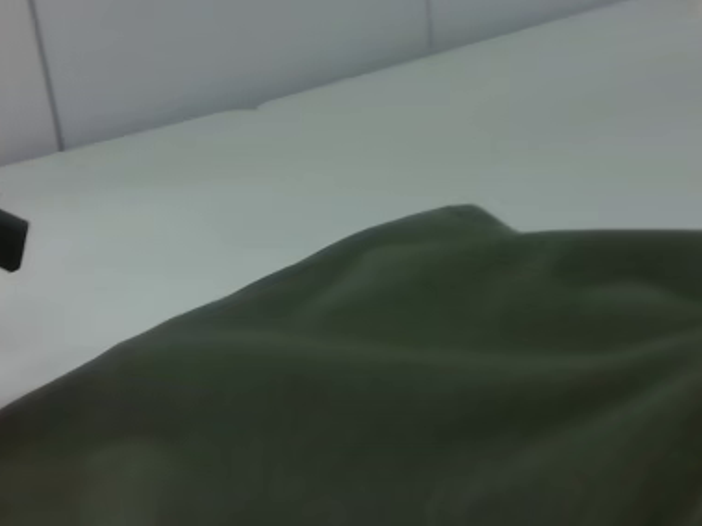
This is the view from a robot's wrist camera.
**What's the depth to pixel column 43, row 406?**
about 0.421 metres

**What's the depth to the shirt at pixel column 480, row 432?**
about 0.359 metres

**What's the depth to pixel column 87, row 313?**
about 0.537 metres

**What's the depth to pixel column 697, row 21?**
about 1.055 metres

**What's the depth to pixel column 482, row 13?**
about 1.116 metres

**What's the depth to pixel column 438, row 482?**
about 0.343 metres

